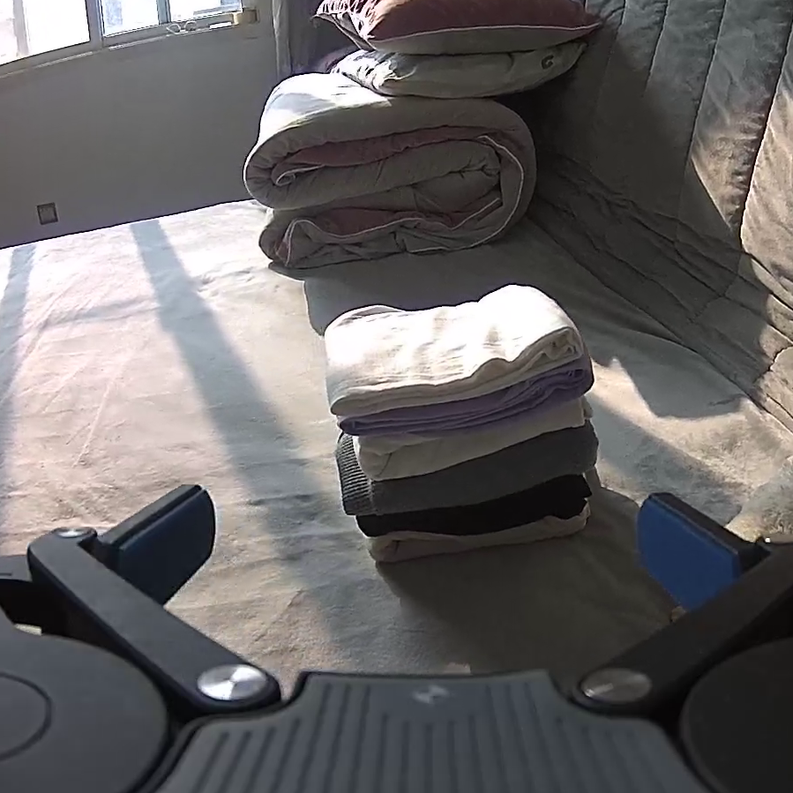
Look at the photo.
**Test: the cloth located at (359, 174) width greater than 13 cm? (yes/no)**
Yes.

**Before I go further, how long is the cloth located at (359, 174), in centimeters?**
Approximately 50.1 cm.

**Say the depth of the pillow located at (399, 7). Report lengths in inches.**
Approximately 38.8 in.

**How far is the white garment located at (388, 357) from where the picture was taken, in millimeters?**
Approximately 464 mm.

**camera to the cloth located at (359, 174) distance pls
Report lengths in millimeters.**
Approximately 1099 mm.

